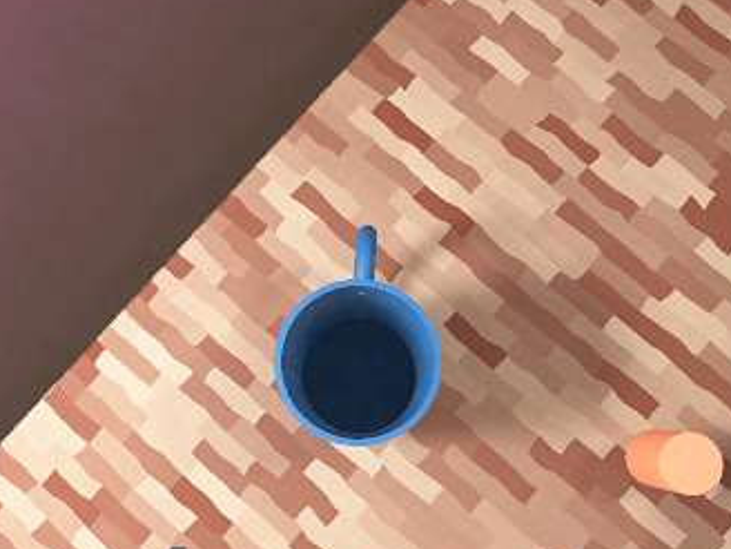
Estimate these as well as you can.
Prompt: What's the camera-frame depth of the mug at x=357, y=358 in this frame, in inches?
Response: 16.3 inches

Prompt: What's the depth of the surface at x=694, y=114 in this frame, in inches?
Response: 17.7 inches

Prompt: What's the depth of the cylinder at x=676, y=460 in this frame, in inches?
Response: 14.2 inches

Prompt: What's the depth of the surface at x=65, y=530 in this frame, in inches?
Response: 15.6 inches

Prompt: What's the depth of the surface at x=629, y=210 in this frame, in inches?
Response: 17.2 inches

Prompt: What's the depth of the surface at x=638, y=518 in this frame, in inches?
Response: 15.7 inches

